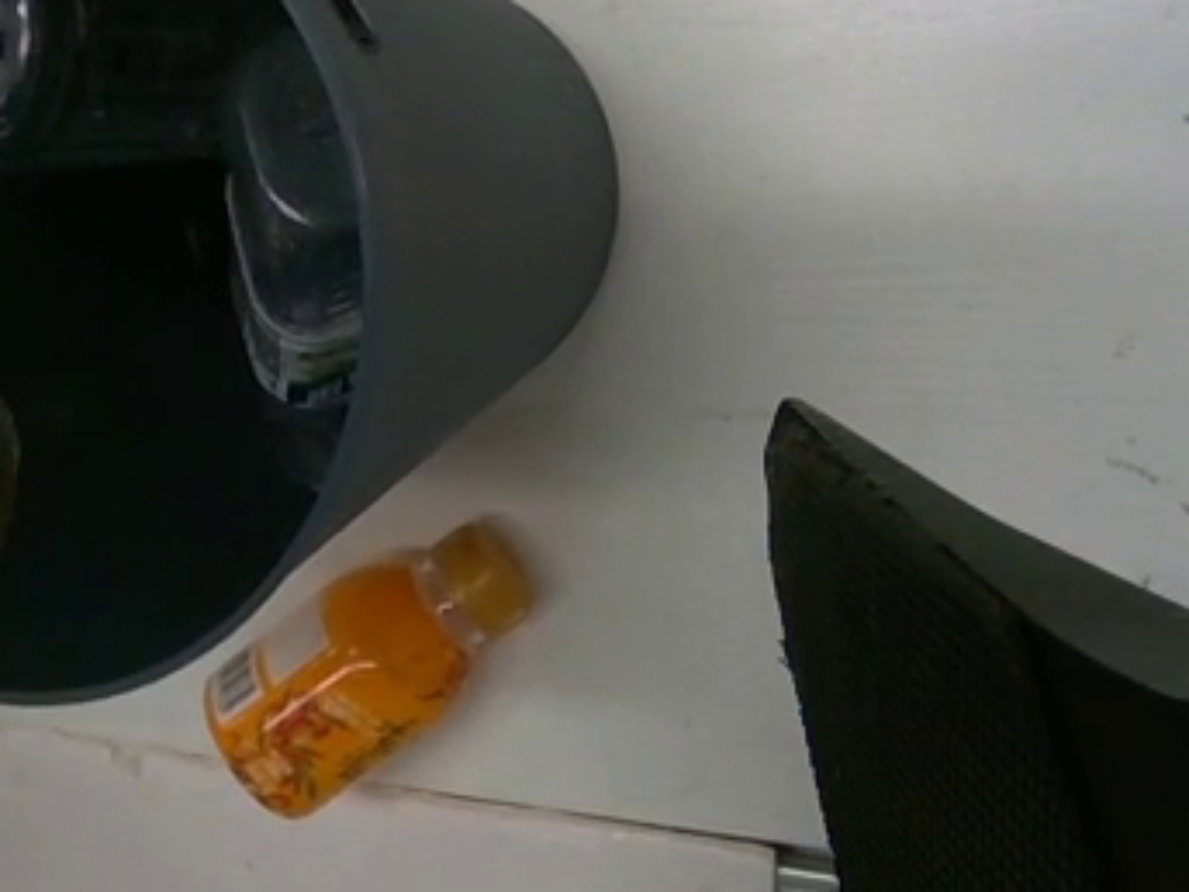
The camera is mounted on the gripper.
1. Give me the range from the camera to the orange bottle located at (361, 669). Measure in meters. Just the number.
0.471
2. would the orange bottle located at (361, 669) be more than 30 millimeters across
yes
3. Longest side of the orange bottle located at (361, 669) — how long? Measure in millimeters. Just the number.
123
